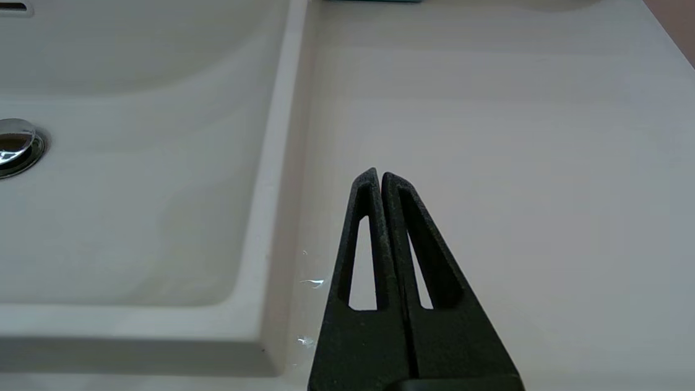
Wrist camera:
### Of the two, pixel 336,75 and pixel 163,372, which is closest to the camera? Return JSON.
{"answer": "pixel 163,372"}

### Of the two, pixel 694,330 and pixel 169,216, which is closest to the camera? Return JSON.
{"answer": "pixel 694,330"}

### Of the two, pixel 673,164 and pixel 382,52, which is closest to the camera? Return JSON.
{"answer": "pixel 673,164"}

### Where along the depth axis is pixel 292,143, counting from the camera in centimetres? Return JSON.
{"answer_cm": 28.3}

